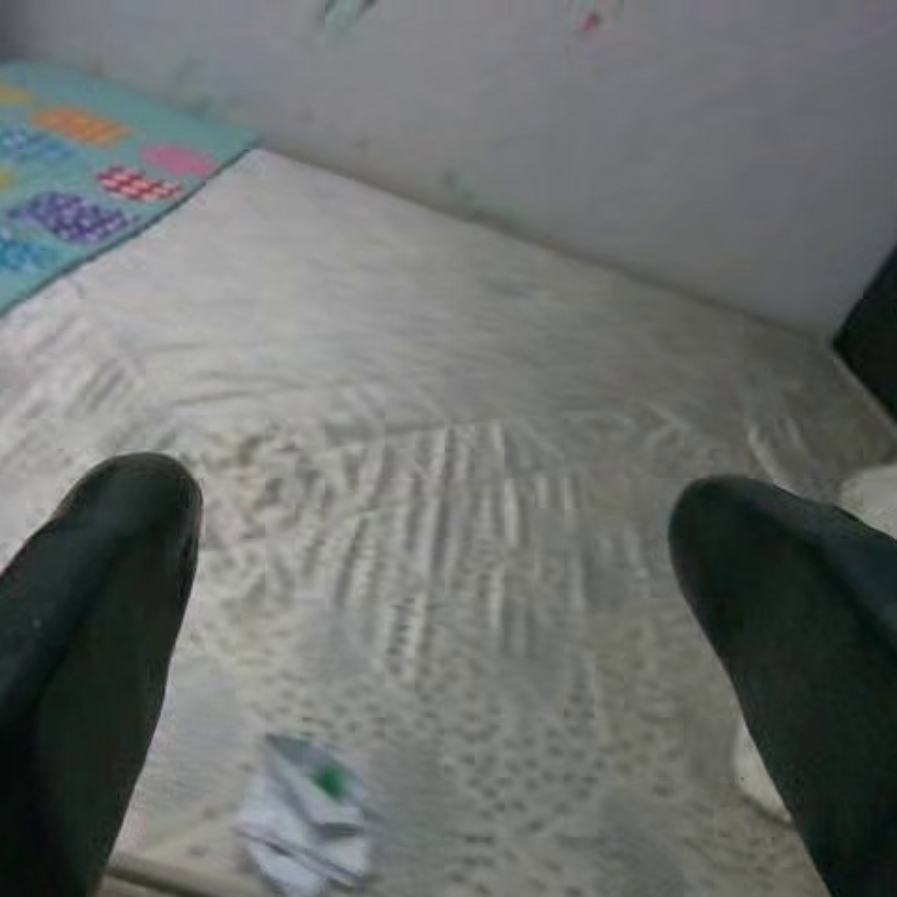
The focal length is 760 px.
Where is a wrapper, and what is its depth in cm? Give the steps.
Position in the image: (313, 813)
Edge pixels: (240, 814), (365, 814)
Apparent span = 365 - 240 = 125 px
Real span ≈ 7.7 cm
Depth = focal length × real span / apparent span = 760 × 7.7 / 125 = 46.8 cm
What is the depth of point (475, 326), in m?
1.11
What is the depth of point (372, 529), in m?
0.68
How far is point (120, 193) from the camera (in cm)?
110.7
